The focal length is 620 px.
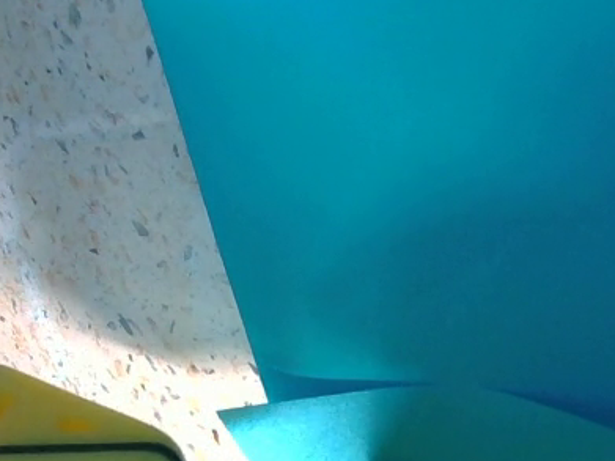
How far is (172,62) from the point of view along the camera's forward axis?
9.1cm

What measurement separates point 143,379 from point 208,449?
0.068 ft

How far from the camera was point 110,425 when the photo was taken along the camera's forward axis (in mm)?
80

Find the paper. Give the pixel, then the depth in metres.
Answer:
(533, 172), 0.058 metres

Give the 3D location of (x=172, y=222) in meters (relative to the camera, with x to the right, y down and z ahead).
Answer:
(-0.022, -0.001, 0.105)

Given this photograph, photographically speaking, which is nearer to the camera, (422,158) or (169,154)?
(422,158)

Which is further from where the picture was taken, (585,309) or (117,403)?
(117,403)

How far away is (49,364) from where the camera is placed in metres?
0.17

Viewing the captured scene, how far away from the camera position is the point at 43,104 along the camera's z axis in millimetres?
121

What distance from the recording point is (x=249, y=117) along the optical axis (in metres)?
0.08

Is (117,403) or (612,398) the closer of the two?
(612,398)

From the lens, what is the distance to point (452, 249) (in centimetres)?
6.7

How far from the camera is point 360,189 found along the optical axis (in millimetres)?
73

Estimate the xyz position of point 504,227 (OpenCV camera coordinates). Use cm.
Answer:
(2.0, 0.0, 6.2)

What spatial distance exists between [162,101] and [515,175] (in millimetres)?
57

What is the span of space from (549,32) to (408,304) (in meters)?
0.03

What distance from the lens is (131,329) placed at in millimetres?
128
